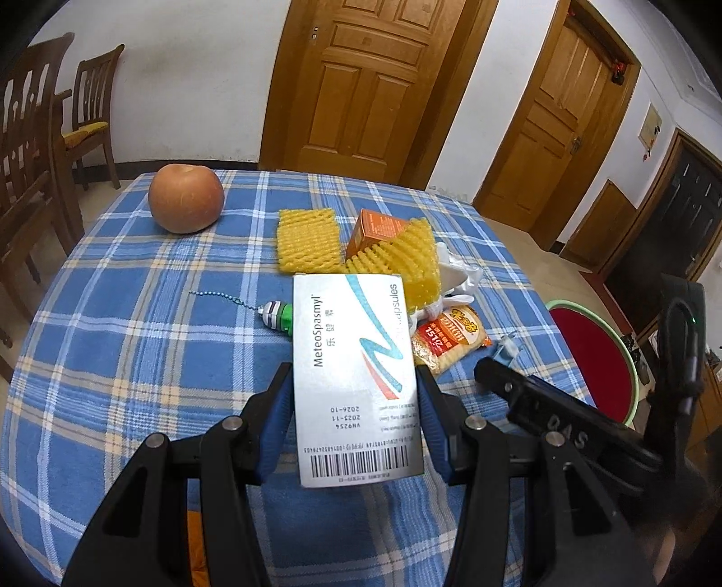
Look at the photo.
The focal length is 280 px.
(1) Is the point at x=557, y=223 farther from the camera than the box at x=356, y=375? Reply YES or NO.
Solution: YES.
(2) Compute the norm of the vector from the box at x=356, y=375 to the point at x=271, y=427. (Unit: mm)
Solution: About 39 mm.
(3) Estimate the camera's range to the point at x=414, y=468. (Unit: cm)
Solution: About 9.2 cm.
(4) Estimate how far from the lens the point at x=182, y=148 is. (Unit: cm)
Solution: About 117.7 cm.
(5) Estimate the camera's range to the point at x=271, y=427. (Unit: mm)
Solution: About 78 mm.
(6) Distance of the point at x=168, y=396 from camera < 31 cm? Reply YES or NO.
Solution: YES.
